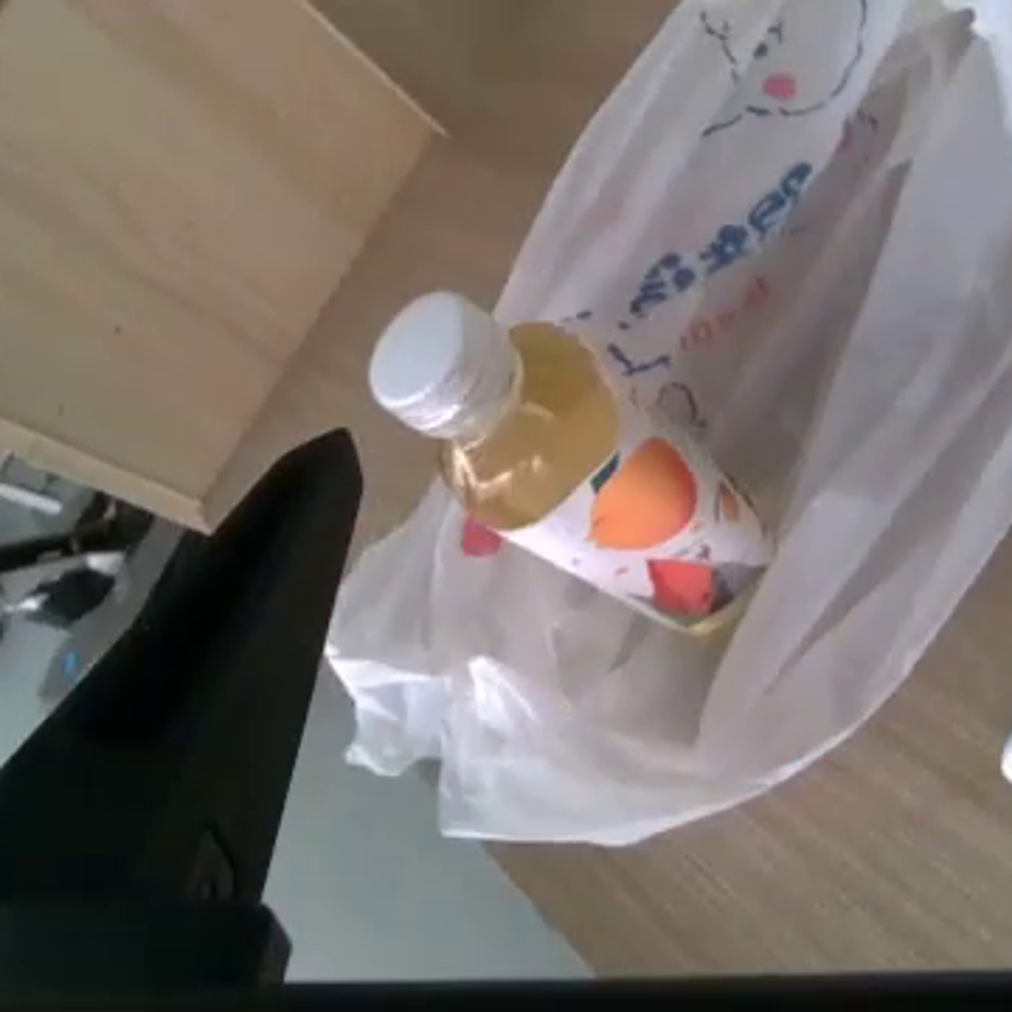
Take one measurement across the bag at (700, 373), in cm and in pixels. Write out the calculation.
True span ~ 19.5 cm
Edge pixels: (512, 270), (999, 539)
Span in pixels = sqrt((999 - 512)**2 + (539 - 270)**2) = 556 px
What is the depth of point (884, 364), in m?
0.36
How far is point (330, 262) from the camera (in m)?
0.65
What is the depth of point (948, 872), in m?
0.29
